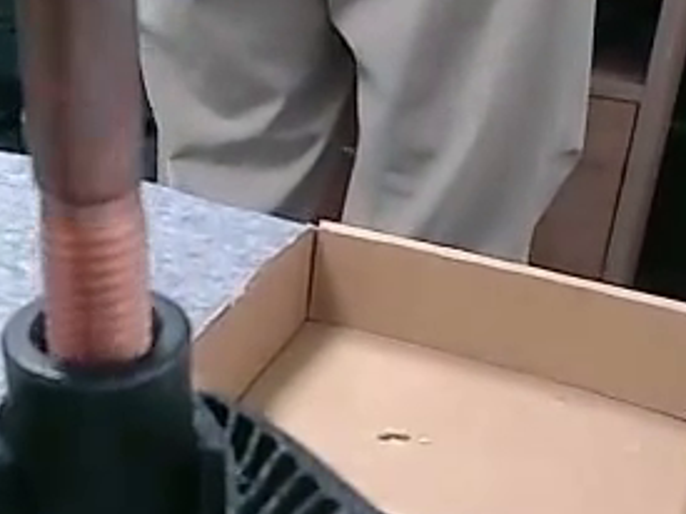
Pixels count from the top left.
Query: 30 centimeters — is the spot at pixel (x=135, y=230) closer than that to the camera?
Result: yes
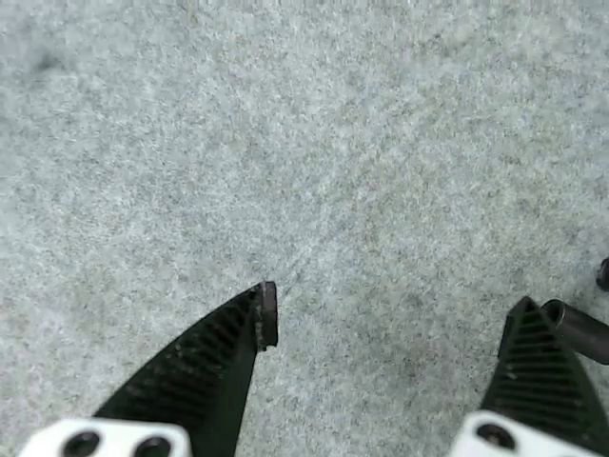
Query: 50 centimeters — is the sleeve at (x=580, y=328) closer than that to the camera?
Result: yes
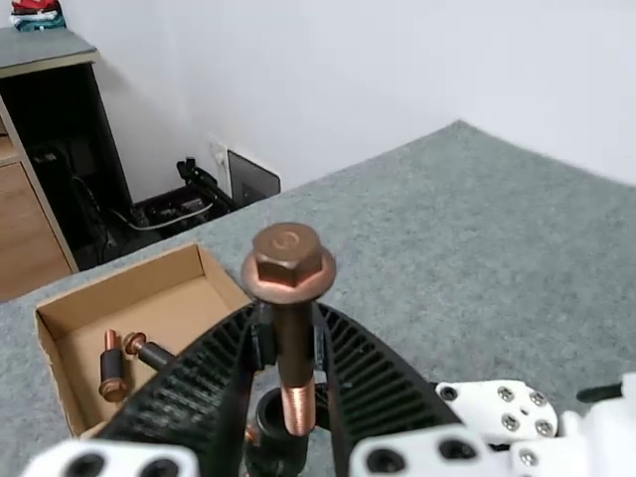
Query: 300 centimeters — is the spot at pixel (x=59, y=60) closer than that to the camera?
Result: yes
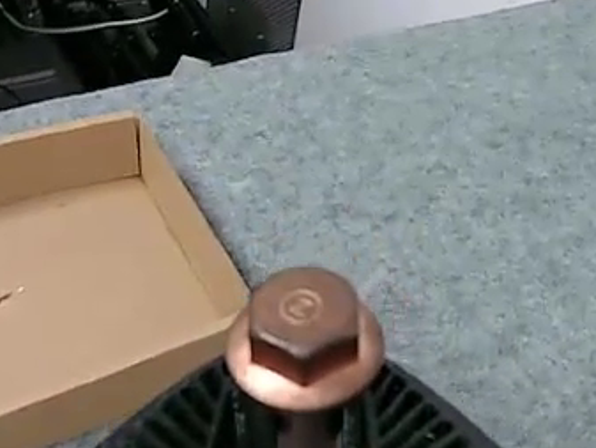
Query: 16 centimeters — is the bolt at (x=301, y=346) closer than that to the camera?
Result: yes
